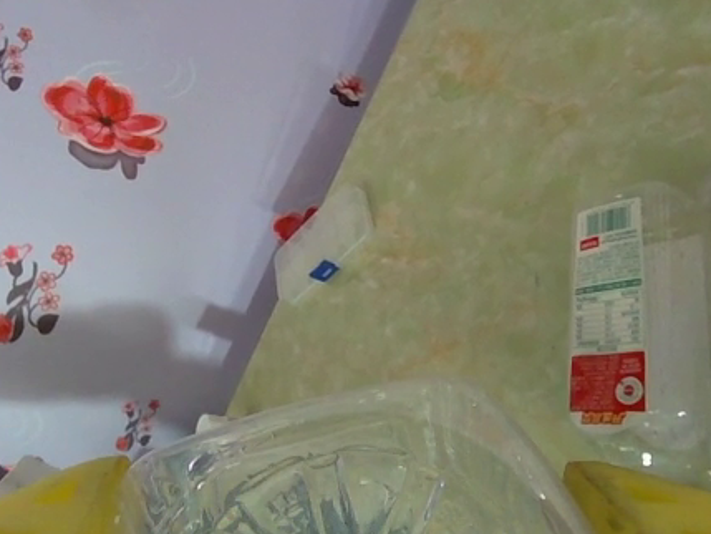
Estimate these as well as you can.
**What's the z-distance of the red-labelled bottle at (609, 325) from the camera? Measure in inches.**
about 12.5 inches

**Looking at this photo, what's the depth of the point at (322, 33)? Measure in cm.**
about 71.3 centimetres

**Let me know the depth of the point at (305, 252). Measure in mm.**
about 663 millimetres

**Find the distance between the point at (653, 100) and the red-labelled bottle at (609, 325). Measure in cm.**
about 17.6 centimetres

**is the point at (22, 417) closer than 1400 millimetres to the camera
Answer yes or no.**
yes

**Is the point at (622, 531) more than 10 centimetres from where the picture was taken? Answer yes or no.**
no

